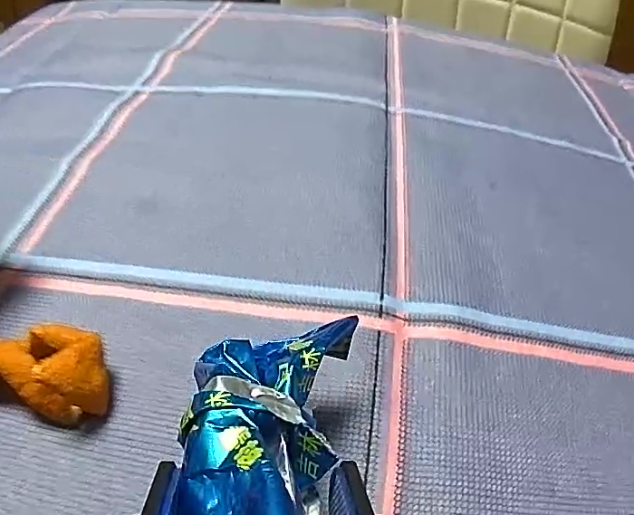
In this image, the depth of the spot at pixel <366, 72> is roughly 363 millimeters.
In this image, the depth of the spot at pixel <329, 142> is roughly 284 millimeters.
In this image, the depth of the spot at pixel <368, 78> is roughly 356 millimeters.
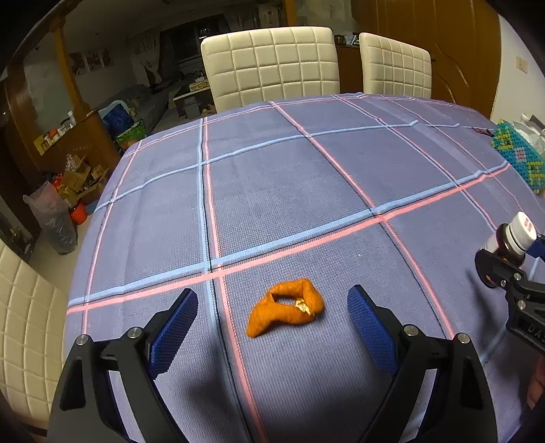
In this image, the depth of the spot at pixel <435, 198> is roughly 184 millimeters.
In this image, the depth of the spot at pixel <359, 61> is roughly 499 millimeters.
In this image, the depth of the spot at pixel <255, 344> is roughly 123 millimeters.
